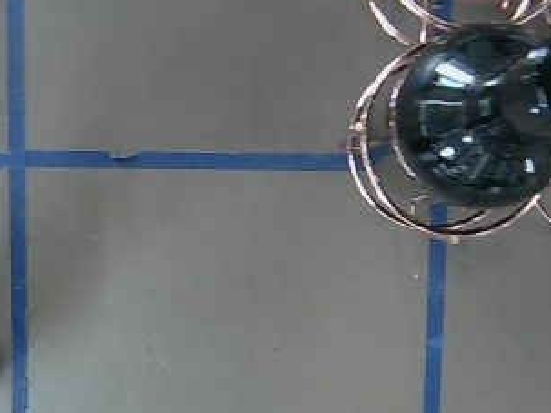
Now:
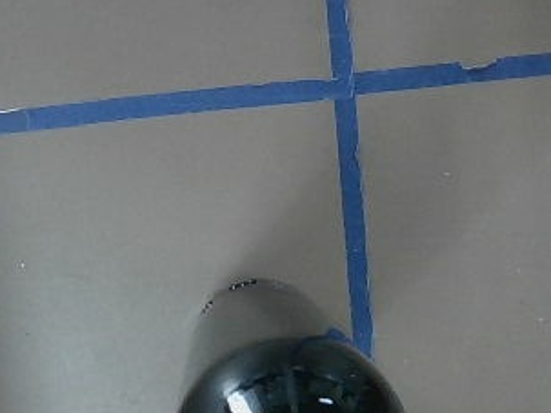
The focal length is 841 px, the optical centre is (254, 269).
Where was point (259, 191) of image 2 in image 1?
out of view
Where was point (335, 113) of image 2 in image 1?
[9, 179]
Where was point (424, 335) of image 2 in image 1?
[68, 362]
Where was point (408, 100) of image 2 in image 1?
[66, 177]
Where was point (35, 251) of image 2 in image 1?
out of view
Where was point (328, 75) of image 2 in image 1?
[5, 149]
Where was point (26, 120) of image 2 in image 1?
out of view
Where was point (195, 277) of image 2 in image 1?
out of view
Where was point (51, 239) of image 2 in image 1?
out of view
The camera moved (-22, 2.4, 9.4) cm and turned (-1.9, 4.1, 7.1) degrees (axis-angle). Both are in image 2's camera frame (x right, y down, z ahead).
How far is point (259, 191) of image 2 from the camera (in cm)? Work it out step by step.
Same point in image 1: out of view, so can't triangulate
Depth ≈ 38.6 cm
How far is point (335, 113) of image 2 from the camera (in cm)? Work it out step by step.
Same point in image 1: (9, 179)
Lens distortion: small
Corrected for the turn = (9, 179) rotated by (1.9, -4.1, -7.1) degrees = (-70, 184)
Parallax in x = -70 − 335 = -405 px
Pixels from centre = -70 − 254 = -324 px
Depth = (focal length × move right − pixels from centre × move ahead) ÷ parallax = (841 × (-22) − (-324) × 9.4) ÷ (-405) = (-18502 − (-3045.6)) ÷ (-405) = -15456.4 ÷ (-405) = 38.2 cm
